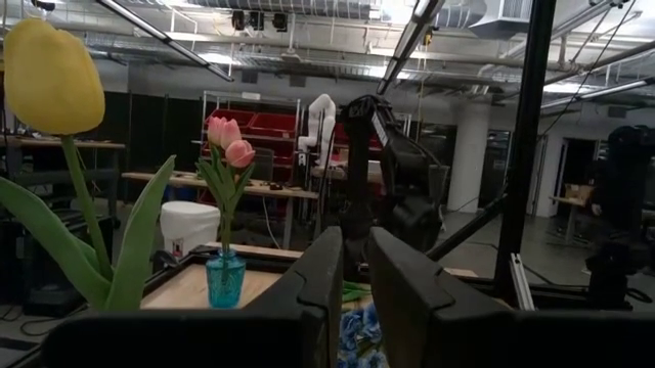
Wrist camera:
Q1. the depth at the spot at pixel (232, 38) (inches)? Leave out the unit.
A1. 153.2

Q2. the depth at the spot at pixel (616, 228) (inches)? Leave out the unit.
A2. 28.0

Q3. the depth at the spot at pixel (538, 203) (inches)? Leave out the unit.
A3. 188.5

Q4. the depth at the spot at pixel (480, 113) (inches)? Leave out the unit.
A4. 183.1

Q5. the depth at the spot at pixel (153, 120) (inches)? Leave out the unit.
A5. 172.8

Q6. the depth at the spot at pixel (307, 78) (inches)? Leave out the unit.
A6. 183.6

